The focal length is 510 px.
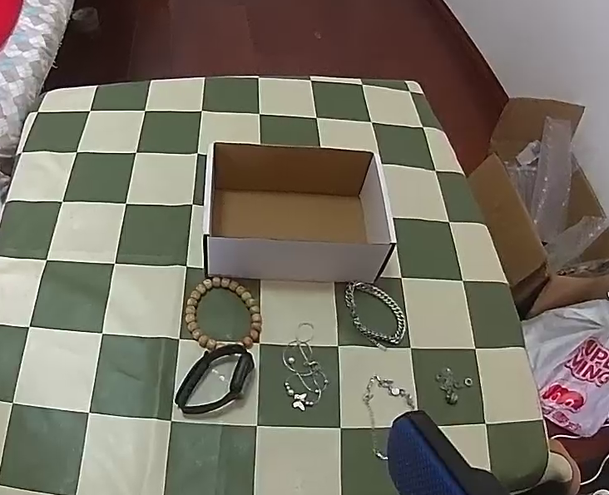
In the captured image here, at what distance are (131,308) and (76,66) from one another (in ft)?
3.829

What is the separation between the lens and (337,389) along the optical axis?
0.456 metres

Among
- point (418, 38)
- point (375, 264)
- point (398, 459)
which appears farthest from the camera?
point (418, 38)

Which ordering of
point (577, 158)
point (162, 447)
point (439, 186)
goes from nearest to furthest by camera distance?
point (162, 447) < point (439, 186) < point (577, 158)

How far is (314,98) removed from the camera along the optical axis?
680 millimetres

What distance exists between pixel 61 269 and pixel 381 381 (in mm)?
338

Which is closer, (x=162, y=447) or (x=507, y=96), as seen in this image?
(x=162, y=447)

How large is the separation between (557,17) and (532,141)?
14.33 inches

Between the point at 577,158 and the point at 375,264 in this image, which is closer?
the point at 375,264

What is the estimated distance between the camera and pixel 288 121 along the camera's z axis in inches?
25.40

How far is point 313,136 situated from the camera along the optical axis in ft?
2.086

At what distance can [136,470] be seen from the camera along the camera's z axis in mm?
382

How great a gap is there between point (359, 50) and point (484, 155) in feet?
1.699

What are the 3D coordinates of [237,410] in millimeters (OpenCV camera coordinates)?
(-55, 143, 429)

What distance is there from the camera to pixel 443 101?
4.812ft

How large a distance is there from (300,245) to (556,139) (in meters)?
0.869

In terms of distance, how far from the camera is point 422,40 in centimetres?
165.5

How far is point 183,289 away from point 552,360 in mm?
726

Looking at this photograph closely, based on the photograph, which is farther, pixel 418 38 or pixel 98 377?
pixel 418 38

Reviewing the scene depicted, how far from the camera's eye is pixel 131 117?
2.012 feet

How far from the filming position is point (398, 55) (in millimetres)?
1567

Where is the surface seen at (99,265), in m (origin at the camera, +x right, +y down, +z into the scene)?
(-0.206, 0.018, 0.486)

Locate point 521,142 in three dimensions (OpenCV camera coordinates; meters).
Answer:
(0.511, -0.236, 1.089)
